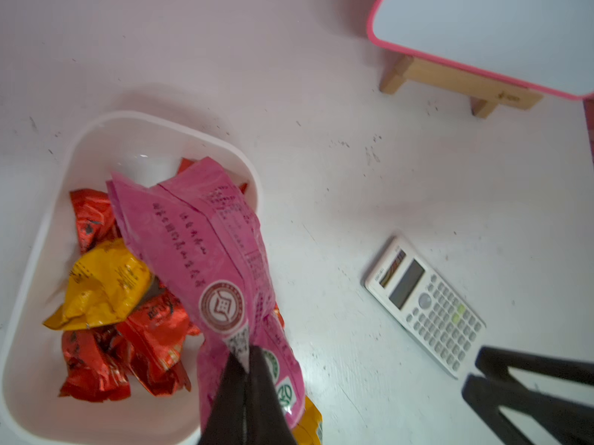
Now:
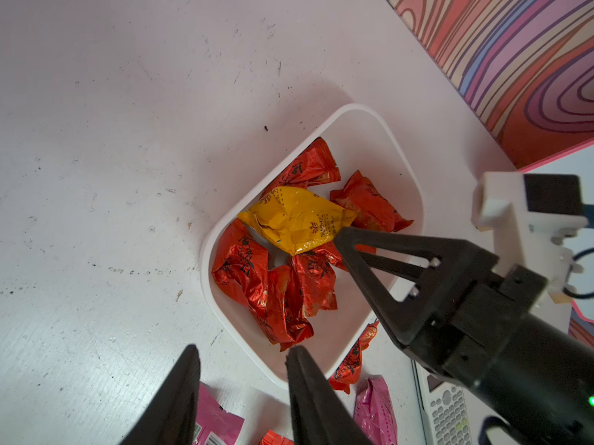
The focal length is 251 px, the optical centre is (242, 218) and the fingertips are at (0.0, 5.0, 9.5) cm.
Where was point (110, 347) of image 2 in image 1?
out of view
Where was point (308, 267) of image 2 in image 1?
[150, 316]
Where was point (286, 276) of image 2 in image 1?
[129, 343]
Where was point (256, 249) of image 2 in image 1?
[82, 340]
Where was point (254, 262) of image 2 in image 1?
[83, 355]
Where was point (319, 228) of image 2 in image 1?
[124, 283]
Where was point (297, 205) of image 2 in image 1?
[101, 268]
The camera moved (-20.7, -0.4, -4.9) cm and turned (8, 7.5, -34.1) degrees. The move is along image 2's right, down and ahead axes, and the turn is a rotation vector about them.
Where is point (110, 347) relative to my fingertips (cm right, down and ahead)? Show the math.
Match in image 1: out of view, so can't triangulate
Estimated depth ≈ 21.5 cm
Right of the camera ≈ -11.3 cm
Down from the camera ≈ 10.3 cm
From the fingertips = (right, down, depth) − fingertips = (-11.3, 10.3, 21.5) − (0.0, 5.0, 9.5) = (-11.3, 5.3, 12.0) cm
Between the fingers? no
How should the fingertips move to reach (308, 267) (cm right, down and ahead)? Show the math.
Match in image 1: (150, 316)
Lens distortion: small
Corrected for the turn = (150, 316) rotated by (-8, -7.5, 34.1) degrees = (50, 276)
Parallax in x = 50 − 308 = -258 px
Pixels from centre = 50 − 242 = -192 px
Depth = (focal length × move right − pixels from centre × move ahead) ÷ parallax = (251 × (-20.7) − (-192) × (-4.9)) ÷ (-258) = (-5195.7 − 940.8) ÷ (-258) = -6136.5 ÷ (-258) = 23.8 cm
Right of the camera ≈ 6.2 cm
Down from the camera ≈ 4.3 cm
From the fingertips = (right, down, depth) − fingertips = (6.2, 4.3, 23.8) − (0.0, 5.0, 9.5) = (6.2, -0.7, 14.3) cm
Between the fingers? no
